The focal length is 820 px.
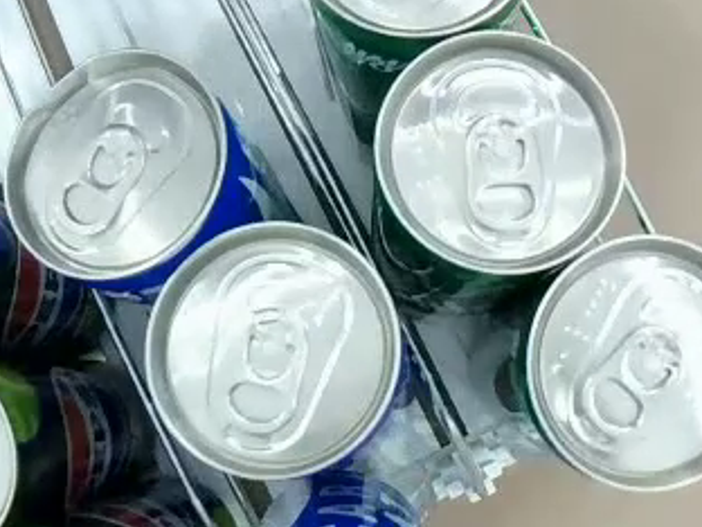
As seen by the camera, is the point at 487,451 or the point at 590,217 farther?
the point at 487,451

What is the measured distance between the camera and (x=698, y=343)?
0.513ft

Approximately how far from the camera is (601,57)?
1.010ft

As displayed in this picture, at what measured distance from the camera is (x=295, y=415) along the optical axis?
15.4 centimetres

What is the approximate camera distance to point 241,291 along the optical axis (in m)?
0.159

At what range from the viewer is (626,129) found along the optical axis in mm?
304

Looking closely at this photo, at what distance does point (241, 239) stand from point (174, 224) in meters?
0.017

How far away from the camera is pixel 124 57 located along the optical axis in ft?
0.558

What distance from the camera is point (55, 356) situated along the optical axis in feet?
0.850

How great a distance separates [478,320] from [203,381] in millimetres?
154

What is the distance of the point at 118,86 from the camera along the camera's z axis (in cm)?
17.0

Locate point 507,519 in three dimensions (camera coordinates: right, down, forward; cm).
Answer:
(5.9, 9.5, 29.0)

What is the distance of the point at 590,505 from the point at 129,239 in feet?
0.680

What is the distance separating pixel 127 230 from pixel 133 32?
18.1 centimetres

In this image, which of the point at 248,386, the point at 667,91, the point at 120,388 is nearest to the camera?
the point at 248,386

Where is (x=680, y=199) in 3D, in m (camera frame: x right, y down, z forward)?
(0.128, -0.027, 0.300)

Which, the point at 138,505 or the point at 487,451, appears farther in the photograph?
the point at 487,451

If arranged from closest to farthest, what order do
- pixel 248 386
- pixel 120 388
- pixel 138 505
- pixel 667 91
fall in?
pixel 248 386 → pixel 138 505 → pixel 120 388 → pixel 667 91

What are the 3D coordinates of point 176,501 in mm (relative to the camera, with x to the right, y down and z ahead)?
(-58, 78, 256)

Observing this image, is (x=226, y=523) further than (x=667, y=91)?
No

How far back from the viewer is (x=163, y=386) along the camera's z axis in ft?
0.515

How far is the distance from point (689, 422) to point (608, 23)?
204mm

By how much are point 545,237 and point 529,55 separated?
40 millimetres
